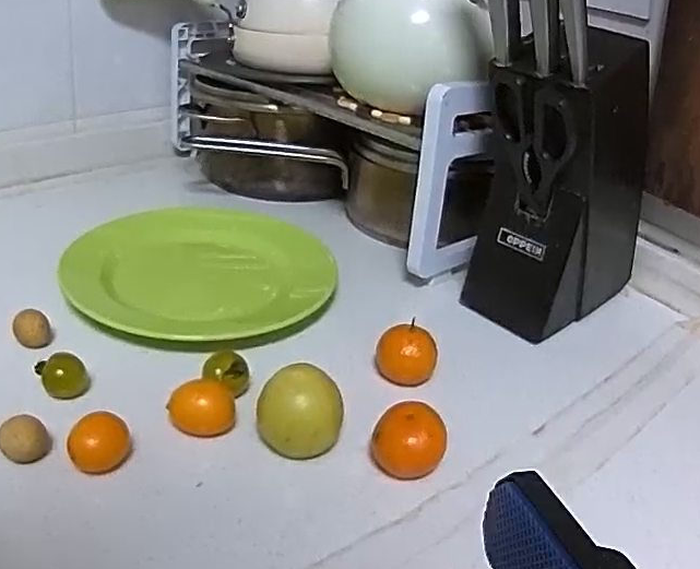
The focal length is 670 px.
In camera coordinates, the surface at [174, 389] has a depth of 16 in.
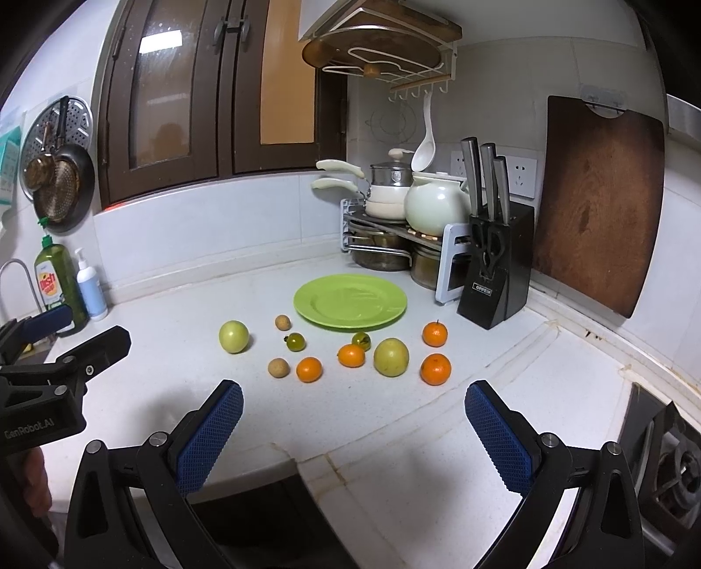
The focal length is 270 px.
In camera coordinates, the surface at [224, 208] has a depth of 24 in.
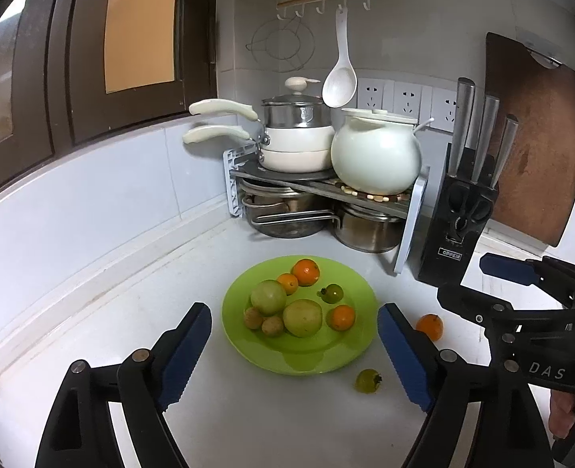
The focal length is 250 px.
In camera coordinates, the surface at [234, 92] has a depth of 20 in.
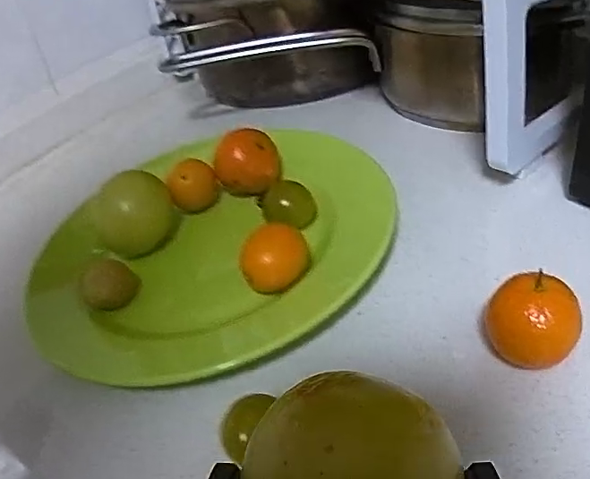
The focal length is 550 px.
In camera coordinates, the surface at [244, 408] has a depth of 8 in.
